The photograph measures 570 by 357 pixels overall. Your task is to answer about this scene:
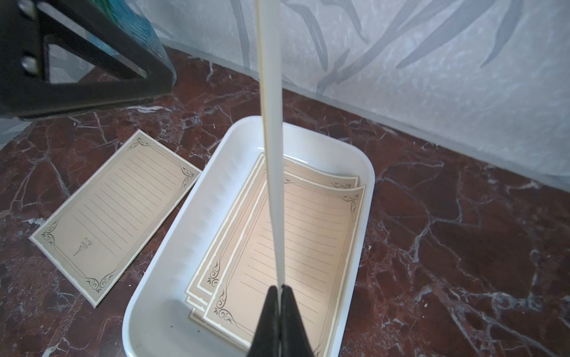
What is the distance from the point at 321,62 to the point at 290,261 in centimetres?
37.6

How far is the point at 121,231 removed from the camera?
35.4 centimetres

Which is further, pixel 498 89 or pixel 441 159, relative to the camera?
pixel 441 159

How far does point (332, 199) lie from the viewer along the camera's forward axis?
352mm

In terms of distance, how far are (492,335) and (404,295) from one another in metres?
0.119

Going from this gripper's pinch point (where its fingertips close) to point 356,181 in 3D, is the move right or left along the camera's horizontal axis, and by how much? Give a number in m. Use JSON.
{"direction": "right", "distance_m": 0.131}

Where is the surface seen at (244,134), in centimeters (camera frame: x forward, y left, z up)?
(36.5, 6.2, 7.7)

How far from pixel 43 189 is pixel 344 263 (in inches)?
22.56

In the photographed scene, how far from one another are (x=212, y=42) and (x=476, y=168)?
0.643m

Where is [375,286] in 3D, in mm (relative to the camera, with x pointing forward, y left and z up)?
(309, -149, -154)

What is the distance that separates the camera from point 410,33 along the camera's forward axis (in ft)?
1.052

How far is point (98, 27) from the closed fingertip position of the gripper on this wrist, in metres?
0.156

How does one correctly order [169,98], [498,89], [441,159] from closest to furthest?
[498,89] → [441,159] → [169,98]

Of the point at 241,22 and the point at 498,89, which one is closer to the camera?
the point at 498,89

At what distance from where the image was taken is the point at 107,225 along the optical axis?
359 millimetres

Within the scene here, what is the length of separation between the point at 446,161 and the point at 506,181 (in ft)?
0.338

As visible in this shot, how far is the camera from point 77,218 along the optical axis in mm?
366

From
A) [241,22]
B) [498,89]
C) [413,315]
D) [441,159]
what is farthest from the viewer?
[241,22]

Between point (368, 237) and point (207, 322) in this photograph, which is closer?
point (207, 322)

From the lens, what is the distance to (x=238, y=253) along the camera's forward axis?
1.080ft

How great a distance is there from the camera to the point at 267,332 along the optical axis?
0.218ft

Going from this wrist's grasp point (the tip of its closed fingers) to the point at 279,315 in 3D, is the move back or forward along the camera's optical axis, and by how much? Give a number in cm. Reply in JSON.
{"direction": "back", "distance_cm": 2.1}

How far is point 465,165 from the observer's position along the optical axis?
381 mm

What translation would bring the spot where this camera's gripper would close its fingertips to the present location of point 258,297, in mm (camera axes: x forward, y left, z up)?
(207, 31, -115)

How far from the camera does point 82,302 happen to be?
0.313 meters

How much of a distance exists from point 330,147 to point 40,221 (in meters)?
0.540

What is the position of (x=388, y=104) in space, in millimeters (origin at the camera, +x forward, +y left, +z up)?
(429, -236, 149)
